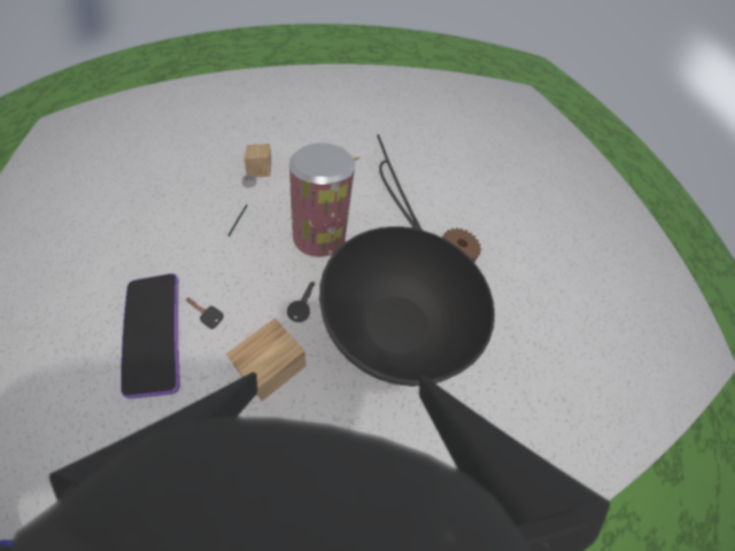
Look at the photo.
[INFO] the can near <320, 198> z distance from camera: 31.9cm
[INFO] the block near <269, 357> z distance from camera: 28.3cm
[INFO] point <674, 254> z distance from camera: 53.9cm
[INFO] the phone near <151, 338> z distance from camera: 30.5cm
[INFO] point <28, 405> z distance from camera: 23.1cm
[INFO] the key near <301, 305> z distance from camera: 35.9cm
